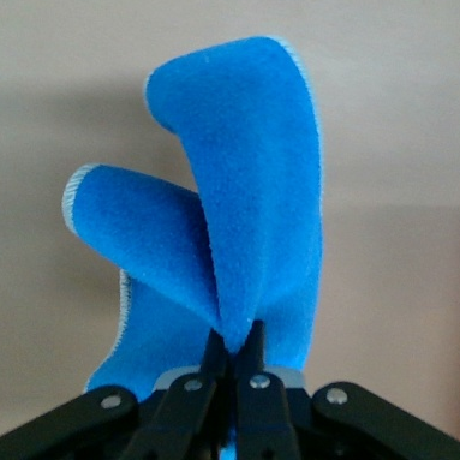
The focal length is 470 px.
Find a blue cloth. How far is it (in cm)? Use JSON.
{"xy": [222, 258], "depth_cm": 15.1}
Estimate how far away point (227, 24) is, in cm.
39.5
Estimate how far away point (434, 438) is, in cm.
9.3
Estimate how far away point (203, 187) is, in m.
0.158
